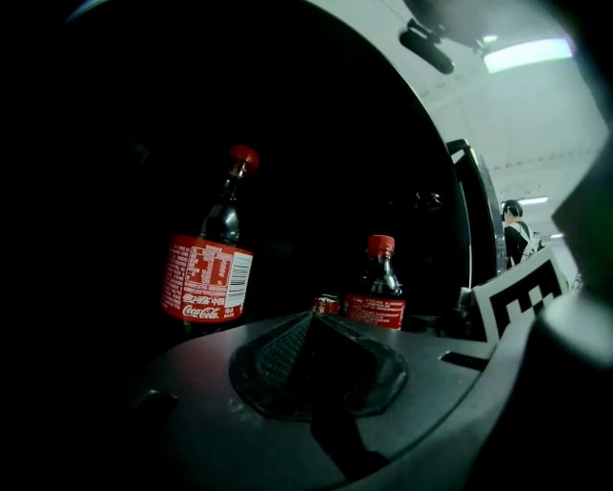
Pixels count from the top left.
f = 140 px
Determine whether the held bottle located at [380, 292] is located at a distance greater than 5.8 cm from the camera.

Yep

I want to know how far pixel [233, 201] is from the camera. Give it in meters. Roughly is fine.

0.09 m from the camera.

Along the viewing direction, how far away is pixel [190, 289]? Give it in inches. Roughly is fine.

It's roughly 3 in from the lens.

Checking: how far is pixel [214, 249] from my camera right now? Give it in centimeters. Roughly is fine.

Approximately 8 cm.

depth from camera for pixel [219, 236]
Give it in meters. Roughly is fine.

Maybe 0.08 m.

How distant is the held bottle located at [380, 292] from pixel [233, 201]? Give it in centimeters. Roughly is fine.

Estimated: 15 cm.

